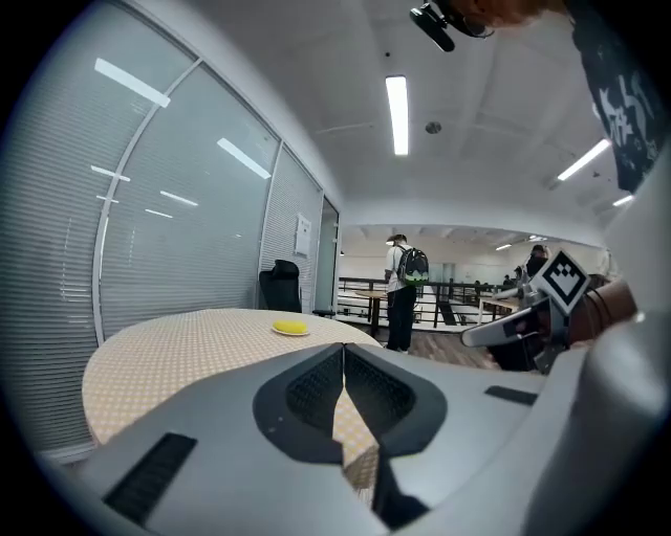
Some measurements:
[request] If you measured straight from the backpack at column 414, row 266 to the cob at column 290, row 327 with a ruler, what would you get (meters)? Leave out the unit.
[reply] 1.626
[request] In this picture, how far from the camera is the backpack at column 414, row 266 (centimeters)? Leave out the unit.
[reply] 177.5
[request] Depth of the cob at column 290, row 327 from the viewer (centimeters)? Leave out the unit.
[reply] 61.8
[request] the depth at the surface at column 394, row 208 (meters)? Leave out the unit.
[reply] 2.939
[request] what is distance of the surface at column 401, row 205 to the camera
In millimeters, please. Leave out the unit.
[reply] 2896
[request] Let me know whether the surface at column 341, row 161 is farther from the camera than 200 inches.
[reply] No
